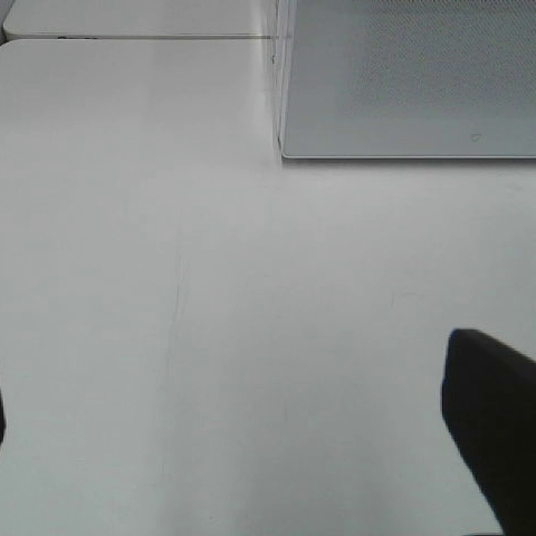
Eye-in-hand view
Q1. Lateral shift needed to align the end effector with the white microwave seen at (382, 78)? Reply in plain English.
A1. Roughly 13.6 cm to the right.

Q2. The white microwave - up or down from the tool axis in the wrist image? Reply in plain English.
A2. Up in the wrist-cam view.

Q3. Question for the scene: gripper goes 73 cm ahead in its facing direction — is the white microwave still beyond it?
A3. No

